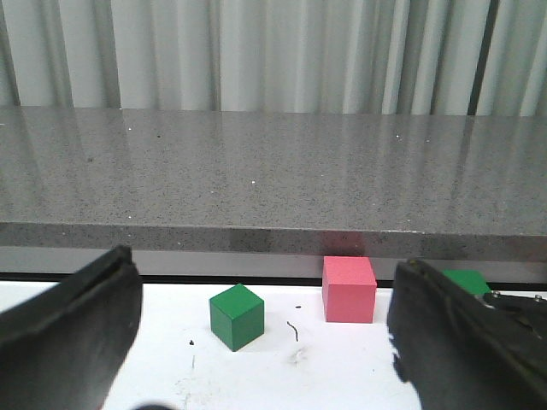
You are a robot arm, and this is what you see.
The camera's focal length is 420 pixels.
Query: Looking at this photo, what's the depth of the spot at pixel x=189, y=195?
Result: ~65.8 cm
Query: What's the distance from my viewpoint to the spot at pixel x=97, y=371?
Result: ~8.6 cm
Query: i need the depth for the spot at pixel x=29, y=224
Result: ~57.5 cm
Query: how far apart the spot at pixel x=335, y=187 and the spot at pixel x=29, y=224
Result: ~45.1 cm
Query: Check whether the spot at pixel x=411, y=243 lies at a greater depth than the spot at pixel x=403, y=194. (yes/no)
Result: no
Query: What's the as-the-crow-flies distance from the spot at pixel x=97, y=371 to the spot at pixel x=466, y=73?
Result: ~119.0 cm
